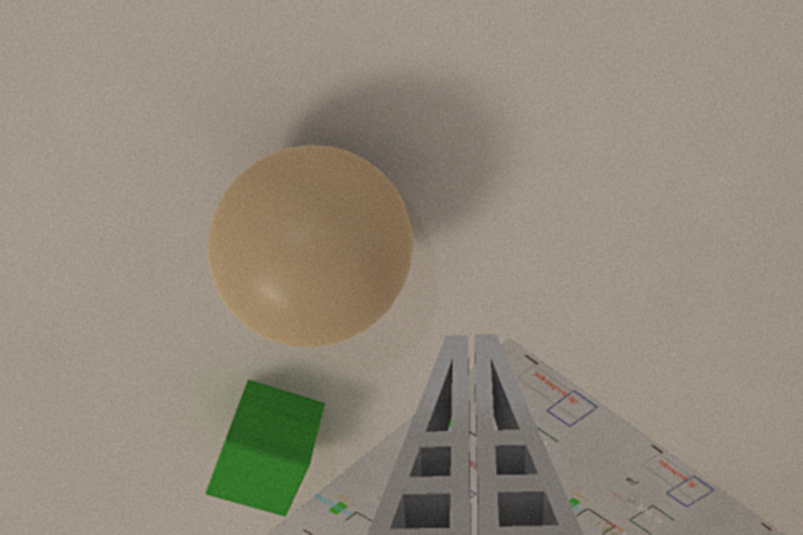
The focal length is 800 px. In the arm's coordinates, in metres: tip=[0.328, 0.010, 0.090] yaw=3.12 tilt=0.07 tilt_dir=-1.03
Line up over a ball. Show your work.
Ball: pixel (310, 246)
Going straight down, the gripper lands at: (483, 37)
Error right in the picture ≈ -0.044 m
Error up in the picture ≈ -0.036 m
Picture right, in the arm's axes = (cos(yaw), sin(yaw)) = (cos(3.12), sin(3.12)) = (-1.000, 0.022)
Picture up, in the arm's axes = (-sin(yaw), cos(yaw)) = (-0.022, -1.000)
Move = error right × picture right + error up × picture up = -0.044 × (-1.000, 0.022) + (-0.036) × (-0.022, -1.000) = (0.045, 0.035) m
New position = tip + move = (0.328, 0.010) + (0.045, 0.035) = (0.373, 0.045) m
Length of the move = √(0.045² + 0.035²) = 0.057 m
Lined up before the move (within 0.02 m)? 0.057 ≥ 0.02, so no
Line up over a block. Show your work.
Block: pixel (266, 449)
Going straight down, the gripper lands at: (483, 37)
Error right in the picture ≈ -0.076 m
Error up in the picture ≈ -0.139 m
Picture right, in the arm's axes = (cos(yaw), sin(yaw)) = (cos(3.12), sin(3.12)) = (-1.000, 0.022)
Picture up, in the arm's axes = (-sin(yaw), cos(yaw)) = (-0.022, -1.000)
Move = error right × picture right + error up × picture up = -0.076 × (-1.000, 0.022) + (-0.139) × (-0.022, -1.000) = (0.079, 0.137) m
New position = tip + move = (0.328, 0.010) + (0.079, 0.137) = (0.407, 0.147) m
Length of the move = √(0.079² + 0.137²) = 0.158 m
Lined up before the move (within 0.02 m)? 0.158 ≥ 0.02, so no
